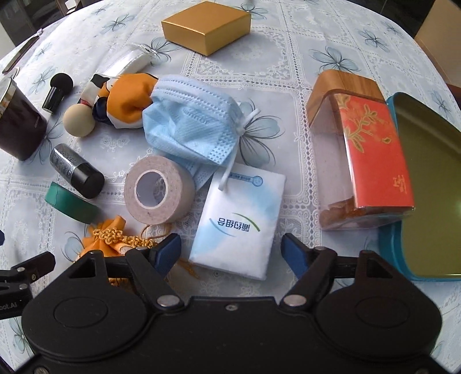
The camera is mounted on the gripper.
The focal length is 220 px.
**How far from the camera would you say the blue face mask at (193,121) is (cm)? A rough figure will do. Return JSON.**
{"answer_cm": 13}

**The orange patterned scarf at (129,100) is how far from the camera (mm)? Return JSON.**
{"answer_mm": 161}

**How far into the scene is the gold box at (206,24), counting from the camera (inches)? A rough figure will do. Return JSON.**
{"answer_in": 8}

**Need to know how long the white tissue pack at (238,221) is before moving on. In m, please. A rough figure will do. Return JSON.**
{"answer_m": 0.08}

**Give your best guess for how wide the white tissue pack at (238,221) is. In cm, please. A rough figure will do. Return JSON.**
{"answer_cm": 5}

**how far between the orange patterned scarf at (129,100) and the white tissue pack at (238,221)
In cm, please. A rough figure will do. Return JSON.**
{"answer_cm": 14}

